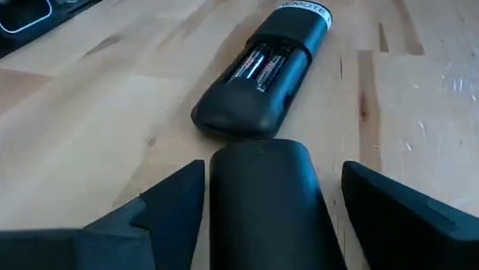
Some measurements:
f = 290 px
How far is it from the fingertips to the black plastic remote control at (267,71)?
57 mm
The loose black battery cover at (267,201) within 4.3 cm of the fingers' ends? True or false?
true
